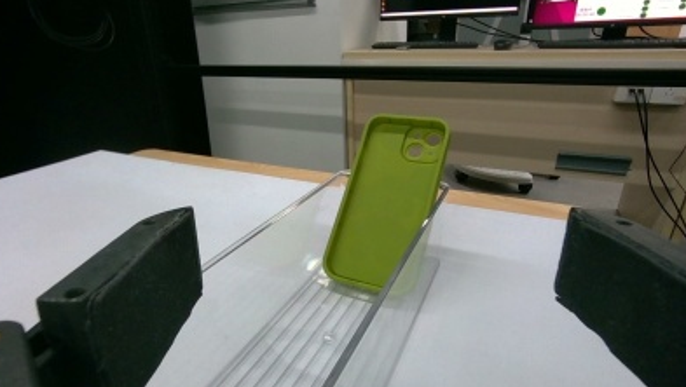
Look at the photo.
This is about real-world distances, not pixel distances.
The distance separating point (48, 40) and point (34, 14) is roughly 8cm.
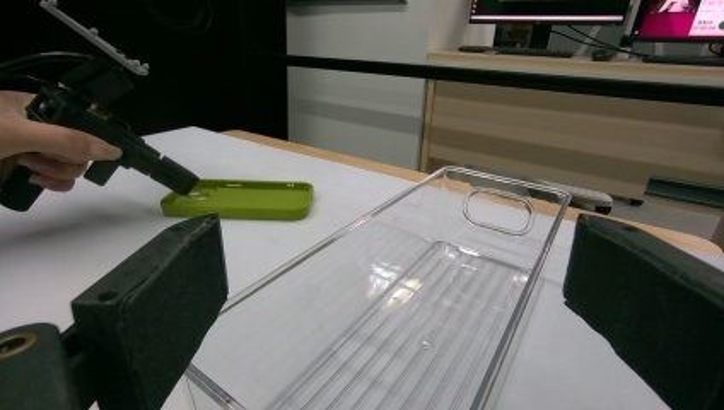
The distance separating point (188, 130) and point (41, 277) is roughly 46cm.
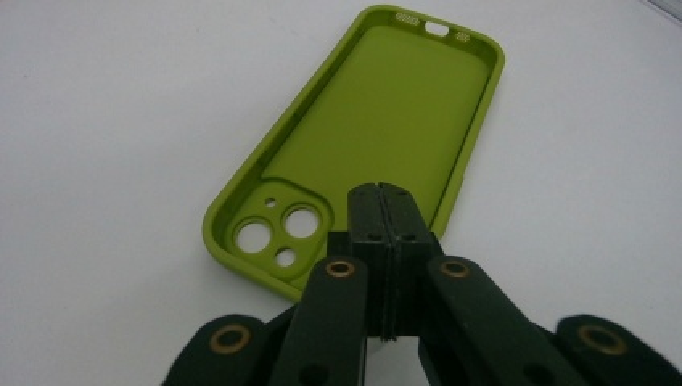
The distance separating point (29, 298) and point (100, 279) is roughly 2cm.
